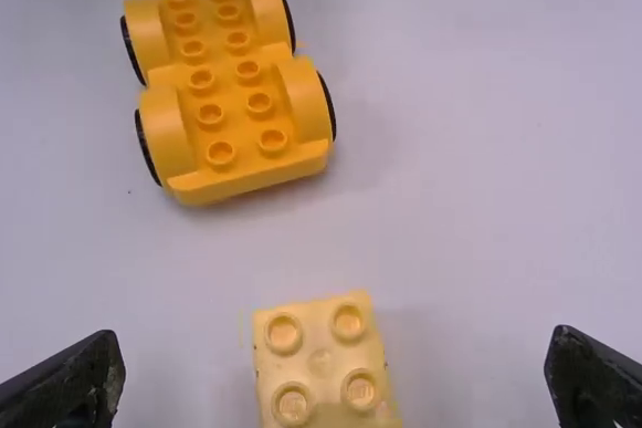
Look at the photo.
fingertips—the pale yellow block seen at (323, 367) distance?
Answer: 0.009 m
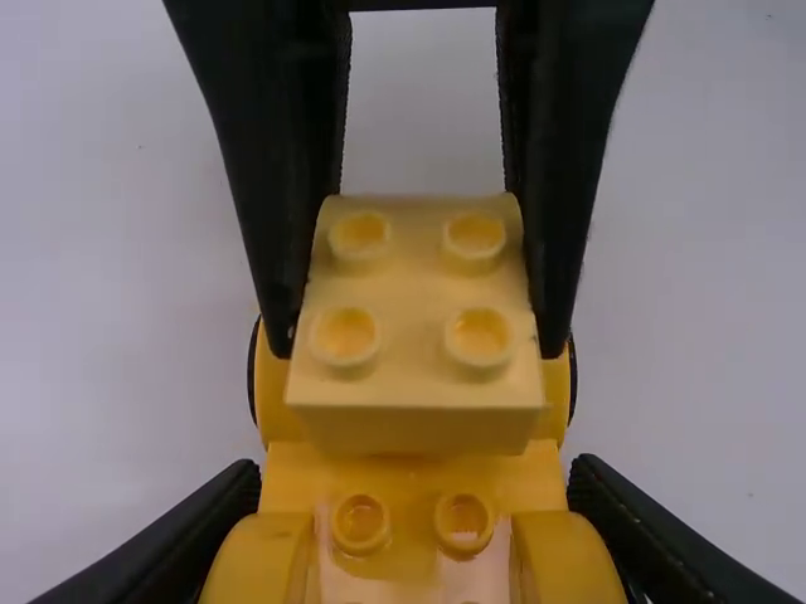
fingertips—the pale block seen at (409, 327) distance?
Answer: 0.039 m
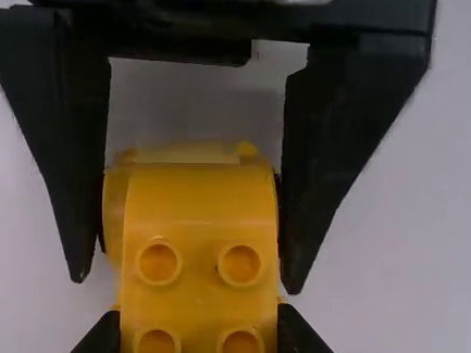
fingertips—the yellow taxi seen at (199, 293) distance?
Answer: 0.016 m
